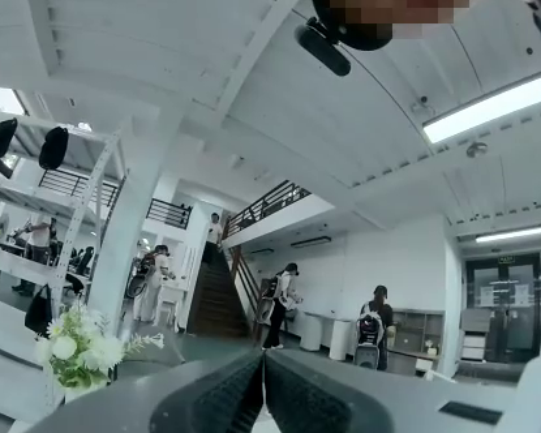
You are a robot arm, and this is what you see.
Are the camera and the spot at (183, 103) separated by more than 0.7m? Yes or no?
Yes.

How far is the spot at (372, 153) from where the picture was taken? In m, please. Digits only.
2.02

Give me the depth of the spot at (381, 235). In m, please. Digits only.
3.18

The spot at (194, 89) or the spot at (393, 228): which one is nearer the camera?
spot at (194, 89)

4m: is the spot at (258, 256) farther than that from the camera? Yes or no?
Yes.

distance from camera to the spot at (356, 221)? In m, please. Digits only.
3.38

How far do you reckon the spot at (258, 256) is from the spot at (356, 221)? In m, please. Digits only.
2.74

